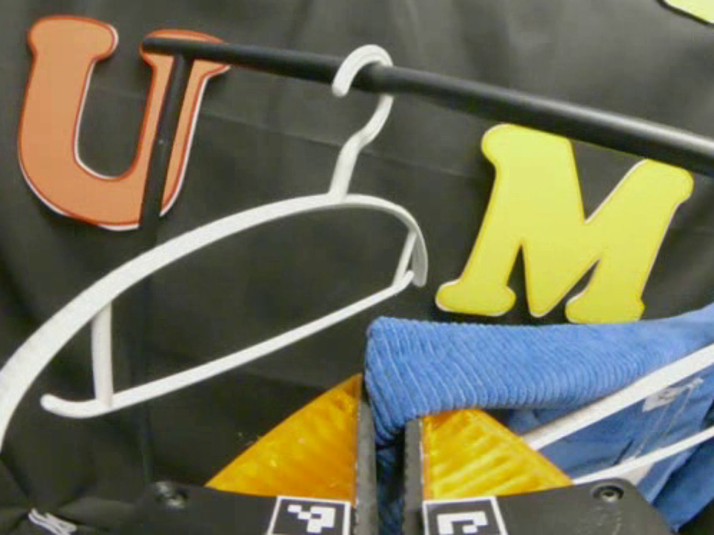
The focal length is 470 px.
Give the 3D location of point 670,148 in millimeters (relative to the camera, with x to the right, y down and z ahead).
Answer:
(125, -48, 146)

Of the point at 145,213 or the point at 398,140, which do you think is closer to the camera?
the point at 145,213

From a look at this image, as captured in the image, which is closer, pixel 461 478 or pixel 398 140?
pixel 461 478

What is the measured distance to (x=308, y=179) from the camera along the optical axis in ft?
1.680

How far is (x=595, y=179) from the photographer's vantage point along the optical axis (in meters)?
0.508

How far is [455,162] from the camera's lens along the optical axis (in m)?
0.502

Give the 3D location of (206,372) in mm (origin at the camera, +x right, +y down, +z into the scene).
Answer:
(-70, 59, 204)

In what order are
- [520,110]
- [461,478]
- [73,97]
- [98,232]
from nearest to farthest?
[461,478], [520,110], [73,97], [98,232]

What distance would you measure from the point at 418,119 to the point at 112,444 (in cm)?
85.2

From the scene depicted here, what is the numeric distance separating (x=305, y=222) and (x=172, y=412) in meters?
0.413

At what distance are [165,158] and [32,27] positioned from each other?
40.7 cm

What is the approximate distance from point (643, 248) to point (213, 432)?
70.1 cm

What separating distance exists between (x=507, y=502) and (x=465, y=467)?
0.071 feet

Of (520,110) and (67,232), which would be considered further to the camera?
(67,232)

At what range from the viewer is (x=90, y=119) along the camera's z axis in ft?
1.569

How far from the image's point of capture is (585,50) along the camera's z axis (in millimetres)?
465

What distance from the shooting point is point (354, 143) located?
225 millimetres

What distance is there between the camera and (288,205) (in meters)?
0.199

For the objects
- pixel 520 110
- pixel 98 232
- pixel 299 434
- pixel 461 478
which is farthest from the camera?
pixel 98 232

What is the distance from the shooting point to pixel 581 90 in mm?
482

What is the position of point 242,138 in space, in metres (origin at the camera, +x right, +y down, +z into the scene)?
(-0.134, -0.164, 0.495)

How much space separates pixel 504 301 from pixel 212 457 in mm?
558

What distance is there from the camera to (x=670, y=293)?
57.7 cm
